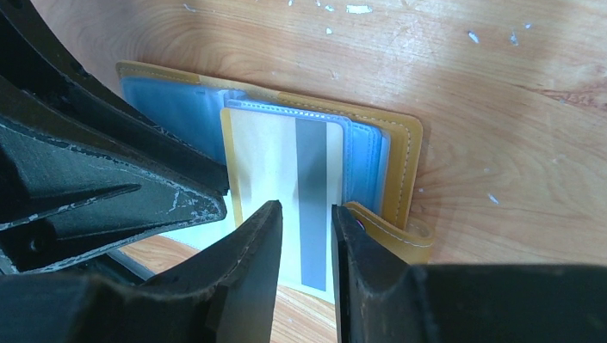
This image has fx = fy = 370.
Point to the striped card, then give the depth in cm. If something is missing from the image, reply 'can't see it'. column 256, row 146, 15.5 centimeters
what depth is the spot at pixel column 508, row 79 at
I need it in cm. 10.6 centimeters
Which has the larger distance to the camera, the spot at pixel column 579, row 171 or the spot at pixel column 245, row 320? the spot at pixel column 579, row 171
